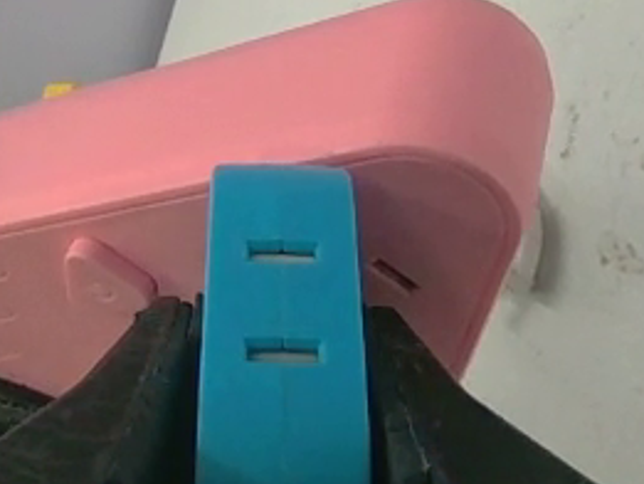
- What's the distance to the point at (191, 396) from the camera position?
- Roughly 12.0cm.
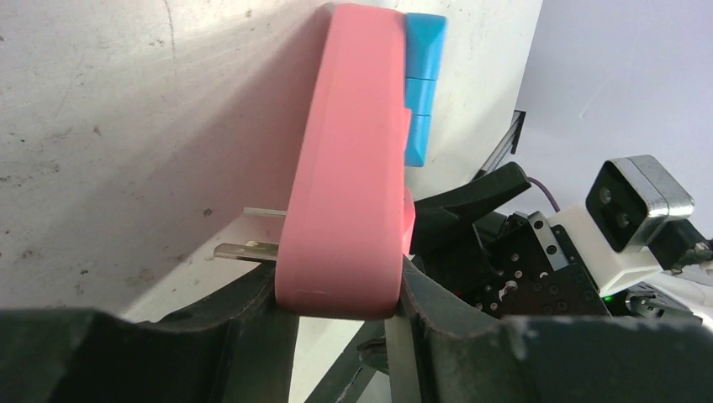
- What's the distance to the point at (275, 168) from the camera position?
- Roughly 16.9cm.
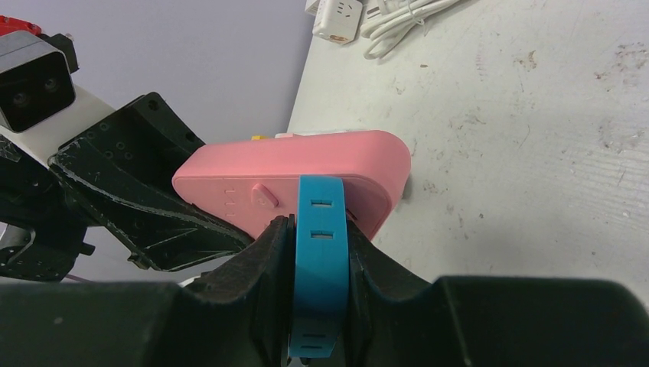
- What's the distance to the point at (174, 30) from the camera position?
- Roughly 61.9cm.
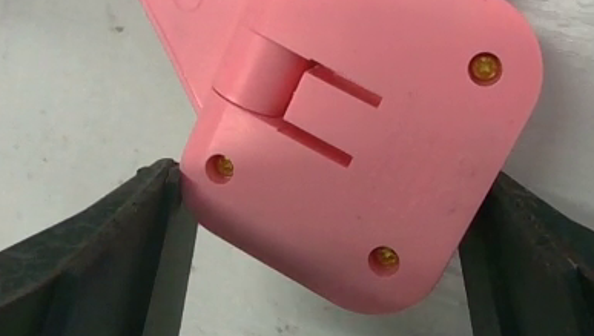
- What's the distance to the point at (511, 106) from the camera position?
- Roughly 11.2cm.
